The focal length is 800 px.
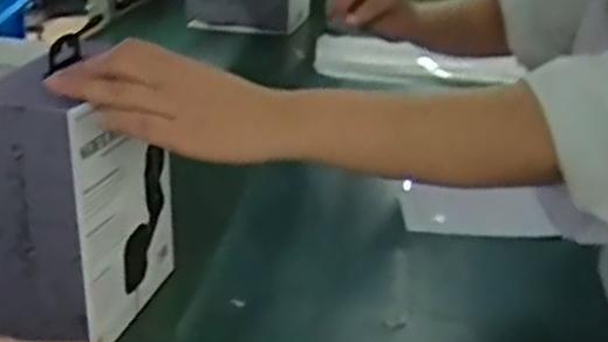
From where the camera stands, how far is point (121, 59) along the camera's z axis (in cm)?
52.7

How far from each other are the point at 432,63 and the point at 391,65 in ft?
0.273

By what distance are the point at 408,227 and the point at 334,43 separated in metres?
0.532

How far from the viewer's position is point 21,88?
52.7cm

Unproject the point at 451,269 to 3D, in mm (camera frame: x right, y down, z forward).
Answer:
(135, 90, 733)

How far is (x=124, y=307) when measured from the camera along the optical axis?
24.02 inches

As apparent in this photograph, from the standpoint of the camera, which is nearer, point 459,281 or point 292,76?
point 459,281

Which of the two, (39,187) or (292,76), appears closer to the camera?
(39,187)

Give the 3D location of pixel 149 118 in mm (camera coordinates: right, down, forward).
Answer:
(-98, -33, 510)

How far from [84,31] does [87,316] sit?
1027 millimetres

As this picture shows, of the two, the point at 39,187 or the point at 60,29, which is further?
the point at 60,29

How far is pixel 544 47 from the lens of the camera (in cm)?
108.2

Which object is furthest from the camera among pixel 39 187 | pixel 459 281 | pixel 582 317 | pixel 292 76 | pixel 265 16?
pixel 265 16

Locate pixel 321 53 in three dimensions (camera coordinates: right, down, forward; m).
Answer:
(0.027, -0.185, 1.267)

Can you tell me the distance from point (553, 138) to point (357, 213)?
27.7 cm

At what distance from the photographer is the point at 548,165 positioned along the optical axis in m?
0.597

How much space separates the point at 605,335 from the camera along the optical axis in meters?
0.651

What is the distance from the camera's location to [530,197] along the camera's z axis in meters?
0.699

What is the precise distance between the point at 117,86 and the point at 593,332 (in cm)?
42.3

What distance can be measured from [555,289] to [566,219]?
0.199 ft

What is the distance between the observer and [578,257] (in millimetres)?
649

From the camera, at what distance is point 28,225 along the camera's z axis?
1.795ft

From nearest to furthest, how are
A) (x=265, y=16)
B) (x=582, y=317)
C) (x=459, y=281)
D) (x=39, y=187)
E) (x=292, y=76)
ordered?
(x=39, y=187)
(x=582, y=317)
(x=459, y=281)
(x=292, y=76)
(x=265, y=16)
